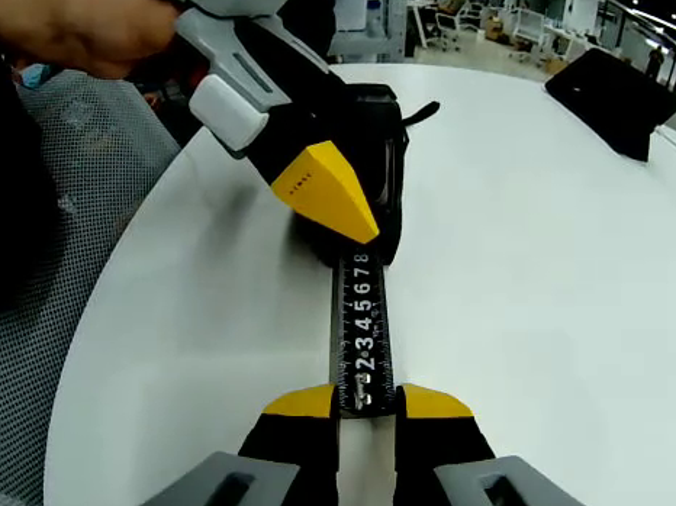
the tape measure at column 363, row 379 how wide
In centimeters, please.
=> 2.3 cm
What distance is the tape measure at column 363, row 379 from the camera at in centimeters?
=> 11.2 cm
